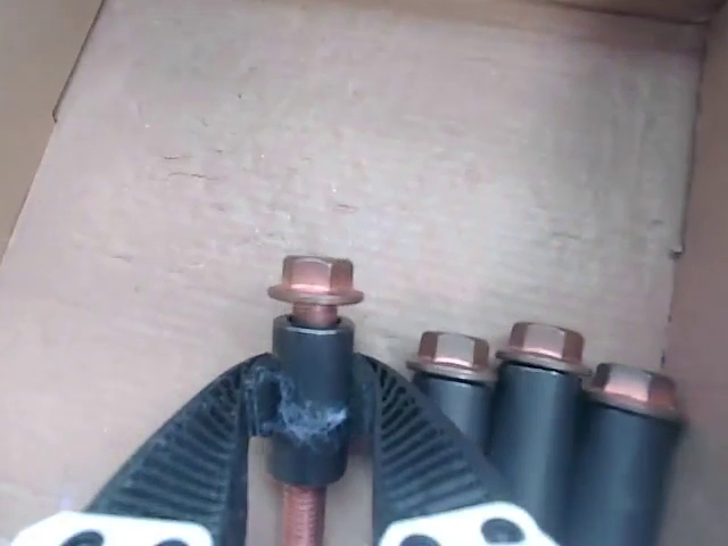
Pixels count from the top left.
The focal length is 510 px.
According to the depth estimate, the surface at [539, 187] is 15 cm from the camera.
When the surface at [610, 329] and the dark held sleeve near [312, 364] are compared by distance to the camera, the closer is the dark held sleeve near [312, 364].
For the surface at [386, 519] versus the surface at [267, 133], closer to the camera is the surface at [386, 519].
